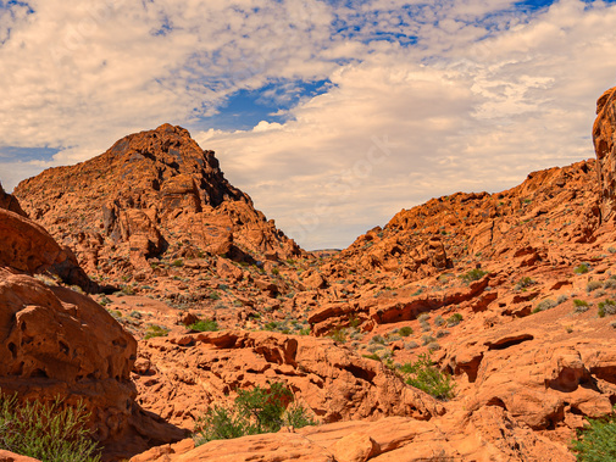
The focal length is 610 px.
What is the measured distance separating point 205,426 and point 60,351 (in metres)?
5.28

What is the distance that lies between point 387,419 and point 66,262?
148 feet

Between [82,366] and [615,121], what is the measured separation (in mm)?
32011

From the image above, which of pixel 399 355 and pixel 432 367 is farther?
pixel 399 355

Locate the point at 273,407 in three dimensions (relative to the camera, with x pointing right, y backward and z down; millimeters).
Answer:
(-1106, -18583, 5386)

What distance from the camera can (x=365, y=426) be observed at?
28.6 ft

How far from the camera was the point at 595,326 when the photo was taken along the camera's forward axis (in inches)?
964

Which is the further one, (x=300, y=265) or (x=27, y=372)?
(x=300, y=265)

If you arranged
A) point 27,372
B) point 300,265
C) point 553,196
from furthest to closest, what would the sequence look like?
1. point 300,265
2. point 553,196
3. point 27,372

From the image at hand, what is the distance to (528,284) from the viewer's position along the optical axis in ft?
111

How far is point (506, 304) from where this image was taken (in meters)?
33.0

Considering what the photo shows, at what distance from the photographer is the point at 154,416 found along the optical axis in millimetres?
19359

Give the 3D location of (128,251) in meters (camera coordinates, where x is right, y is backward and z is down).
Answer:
(-19.44, -63.64, 2.29)

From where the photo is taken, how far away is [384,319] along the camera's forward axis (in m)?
38.3

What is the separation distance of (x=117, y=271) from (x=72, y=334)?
4811cm

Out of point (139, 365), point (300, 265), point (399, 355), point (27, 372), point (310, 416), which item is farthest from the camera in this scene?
point (300, 265)

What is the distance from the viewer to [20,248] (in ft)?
51.9

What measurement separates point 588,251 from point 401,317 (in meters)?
10.3

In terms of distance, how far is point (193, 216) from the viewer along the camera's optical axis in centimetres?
7478

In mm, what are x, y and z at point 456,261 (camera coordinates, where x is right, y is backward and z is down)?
(11809, -53804, 2593)

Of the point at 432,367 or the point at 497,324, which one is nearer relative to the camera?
the point at 432,367

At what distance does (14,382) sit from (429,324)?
25635 mm

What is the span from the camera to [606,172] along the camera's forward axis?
37579 millimetres
